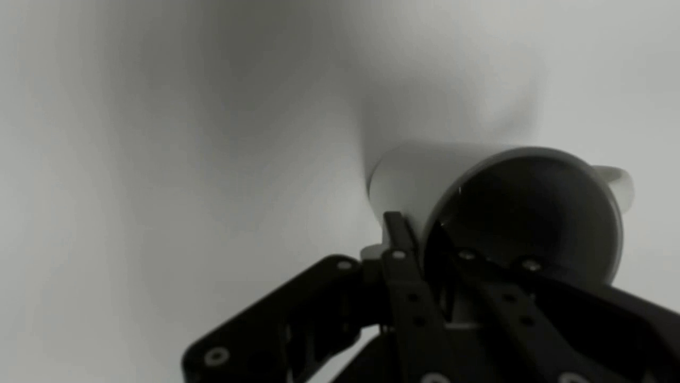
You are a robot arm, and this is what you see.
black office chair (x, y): No black office chair in this image.
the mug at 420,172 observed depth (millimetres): 184
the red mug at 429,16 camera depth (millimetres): No red mug in view.
